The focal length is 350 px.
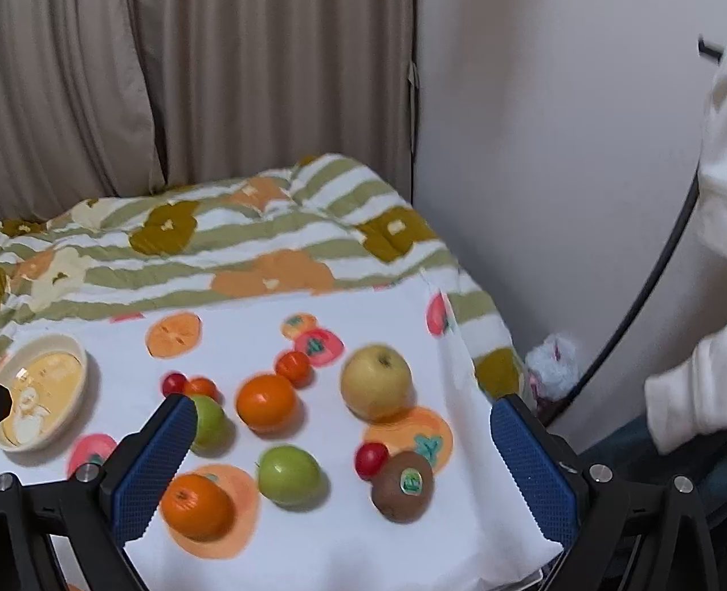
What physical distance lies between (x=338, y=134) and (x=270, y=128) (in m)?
0.28

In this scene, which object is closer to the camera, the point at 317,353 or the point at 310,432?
the point at 310,432

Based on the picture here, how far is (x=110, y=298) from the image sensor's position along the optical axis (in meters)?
0.73

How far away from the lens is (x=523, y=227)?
852mm

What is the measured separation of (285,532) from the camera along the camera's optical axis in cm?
24.0

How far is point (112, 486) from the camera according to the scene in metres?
0.06

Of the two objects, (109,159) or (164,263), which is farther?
(109,159)

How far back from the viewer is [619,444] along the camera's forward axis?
0.32 metres

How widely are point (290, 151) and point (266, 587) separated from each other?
1424 mm

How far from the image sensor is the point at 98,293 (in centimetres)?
73.6

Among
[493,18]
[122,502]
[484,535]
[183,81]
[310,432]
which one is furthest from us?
[183,81]

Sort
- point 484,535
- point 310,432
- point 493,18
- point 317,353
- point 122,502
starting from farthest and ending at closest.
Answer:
point 493,18 > point 317,353 > point 310,432 > point 484,535 > point 122,502

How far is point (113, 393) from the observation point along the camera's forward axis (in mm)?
329

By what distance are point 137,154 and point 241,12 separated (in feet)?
2.17

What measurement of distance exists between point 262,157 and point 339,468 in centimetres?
130.8

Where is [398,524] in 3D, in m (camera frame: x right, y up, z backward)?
(0.033, -0.195, -0.251)

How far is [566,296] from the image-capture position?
0.73m

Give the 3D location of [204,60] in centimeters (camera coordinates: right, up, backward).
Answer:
(-56.8, 87.2, -97.7)

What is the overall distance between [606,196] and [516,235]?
33.7cm

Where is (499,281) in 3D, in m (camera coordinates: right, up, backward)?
(0.413, 0.041, -1.006)

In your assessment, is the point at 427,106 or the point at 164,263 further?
the point at 427,106

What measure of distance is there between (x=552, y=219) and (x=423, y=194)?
0.75 metres

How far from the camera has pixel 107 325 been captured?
1.389ft
